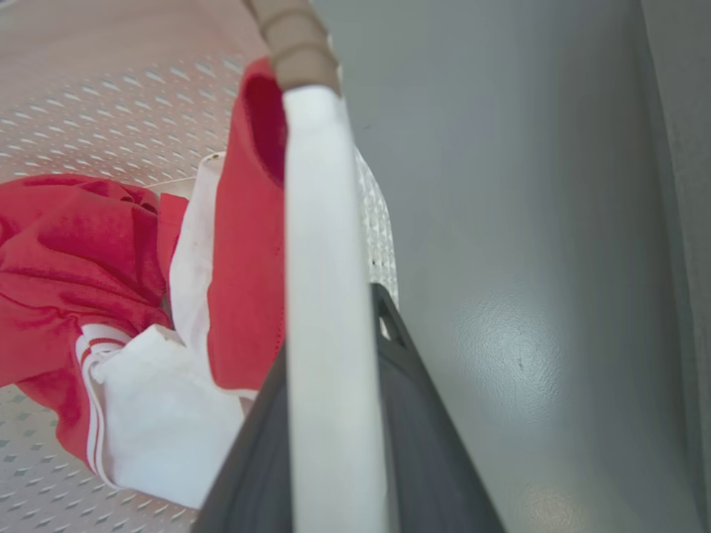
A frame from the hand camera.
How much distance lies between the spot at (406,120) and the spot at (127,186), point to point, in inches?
6.6
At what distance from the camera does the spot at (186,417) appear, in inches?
6.2
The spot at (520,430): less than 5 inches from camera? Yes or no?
No.
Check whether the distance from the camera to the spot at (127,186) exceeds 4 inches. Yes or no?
Yes.
